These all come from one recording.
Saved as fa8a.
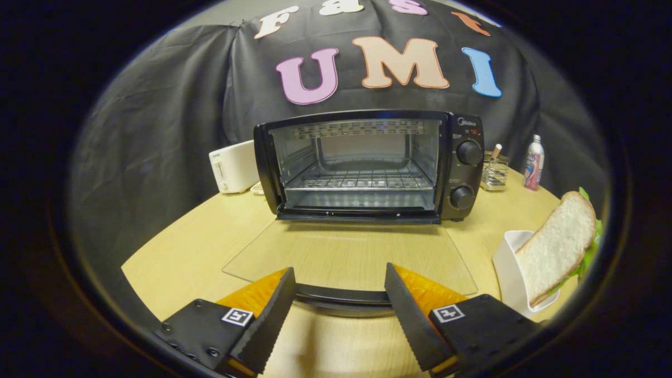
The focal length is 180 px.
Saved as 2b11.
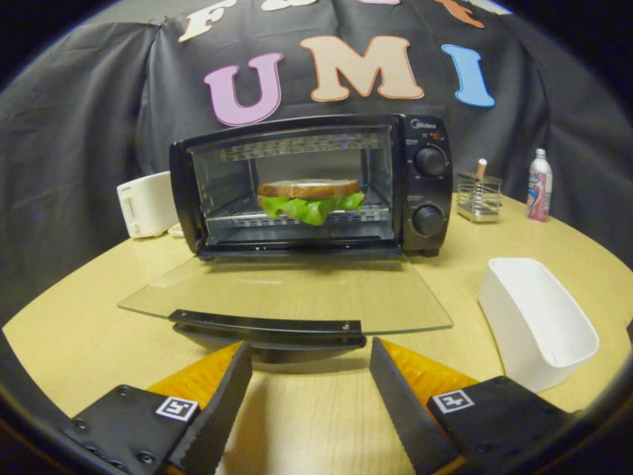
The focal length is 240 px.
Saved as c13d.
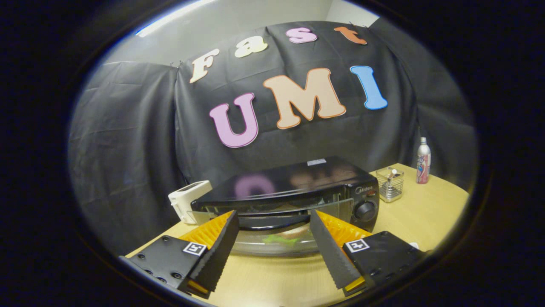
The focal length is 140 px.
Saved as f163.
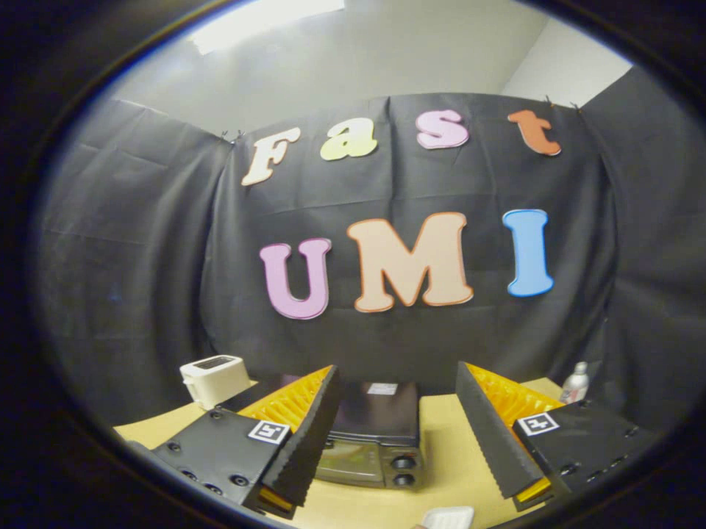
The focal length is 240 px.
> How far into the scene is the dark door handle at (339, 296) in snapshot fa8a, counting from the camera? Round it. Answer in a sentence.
Along the camera's viewing axis, the dark door handle at (339, 296) in snapshot fa8a is 5 in out.
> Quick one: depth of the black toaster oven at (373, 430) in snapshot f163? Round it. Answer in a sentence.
The black toaster oven at (373, 430) in snapshot f163 has a depth from the camera of 10 in.
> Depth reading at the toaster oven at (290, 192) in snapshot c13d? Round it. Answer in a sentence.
Along the camera's viewing axis, the toaster oven at (290, 192) in snapshot c13d is 8 in out.
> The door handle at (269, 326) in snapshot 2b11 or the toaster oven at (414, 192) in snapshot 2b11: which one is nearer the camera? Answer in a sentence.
Of the toaster oven at (414, 192) in snapshot 2b11 and the door handle at (269, 326) in snapshot 2b11, the one nearer the lens is the door handle.
